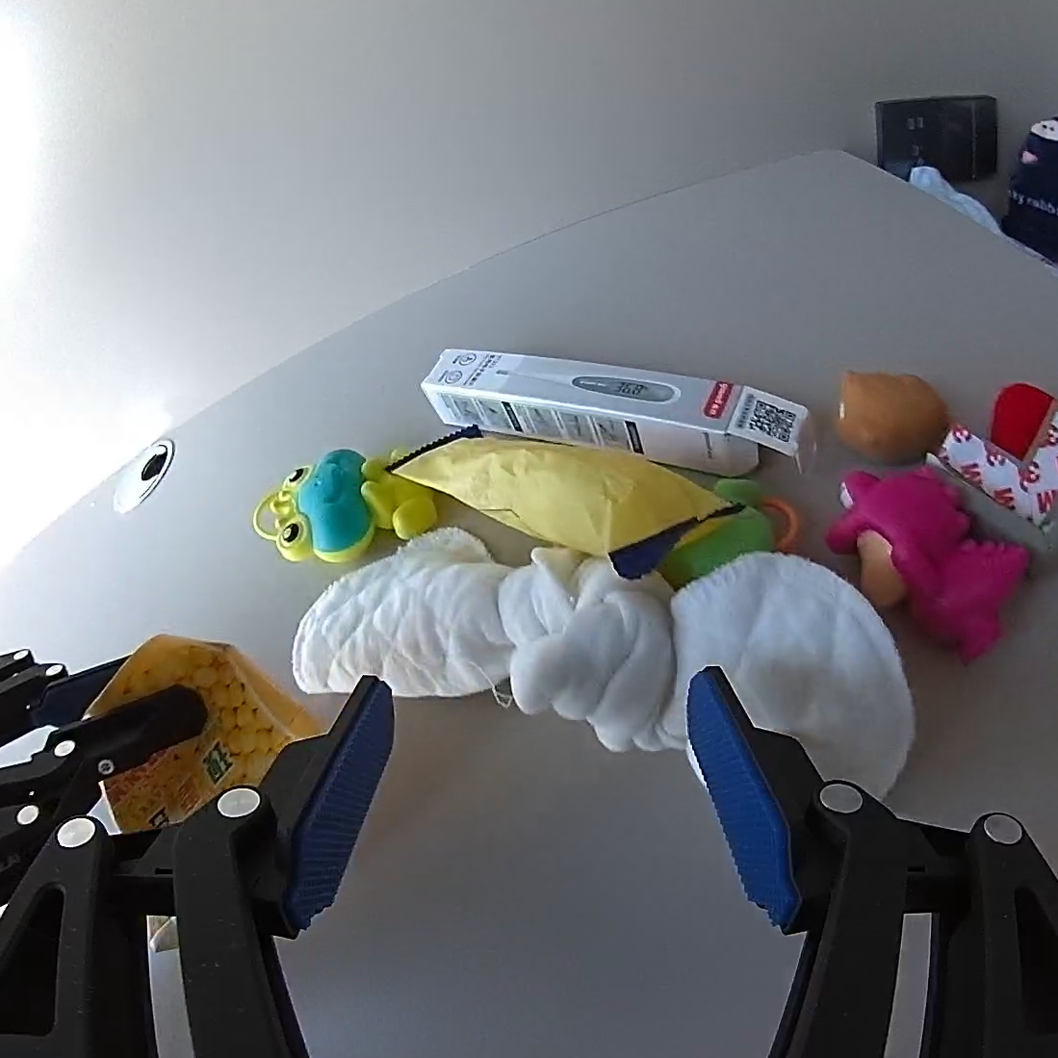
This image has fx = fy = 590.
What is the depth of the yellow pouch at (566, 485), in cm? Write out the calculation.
Physical span ≈ 3.1 cm
Endpoints: (544, 543), (583, 446)
Span in the image = sqrt((583 - 544)^2 + (543 - 446)^2) = 105 px
Depth = focal length * physical span / span in the image = 590 * 3.1 / 105 = 17.4 cm
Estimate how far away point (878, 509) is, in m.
0.15
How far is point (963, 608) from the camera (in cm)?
13.5
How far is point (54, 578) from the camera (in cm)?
34.2
